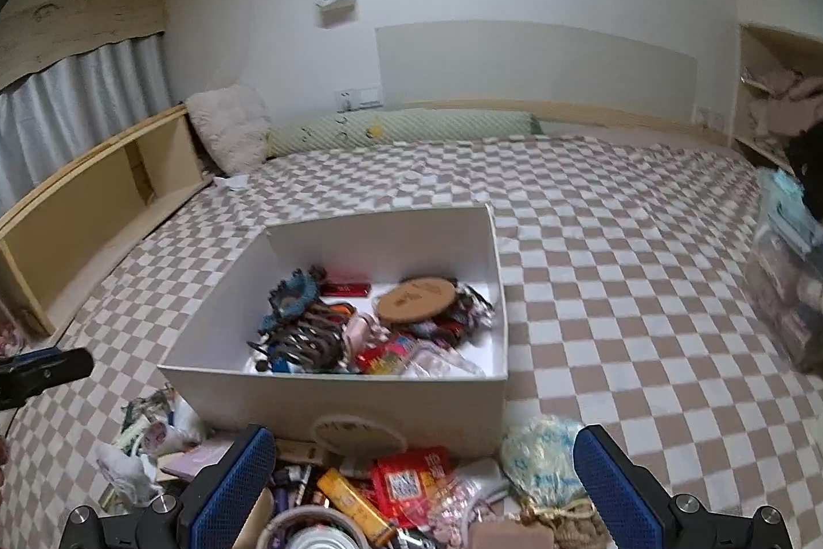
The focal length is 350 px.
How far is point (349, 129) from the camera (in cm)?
100.6
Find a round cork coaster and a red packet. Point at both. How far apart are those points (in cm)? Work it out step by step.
Round cork coaster: at (415, 300), depth ≈ 41.3 cm
Red packet: at (405, 479), depth ≈ 27.0 cm
Offset across the image ≈ 15.4 cm
Depth offset = 41.3 − 27.0 = 14.3 cm
Total distance = √(offset across the image² + depth offset²) = √(15.4² + 14.3²) = 21.0 cm
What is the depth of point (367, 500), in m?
0.260
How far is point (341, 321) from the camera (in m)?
0.409
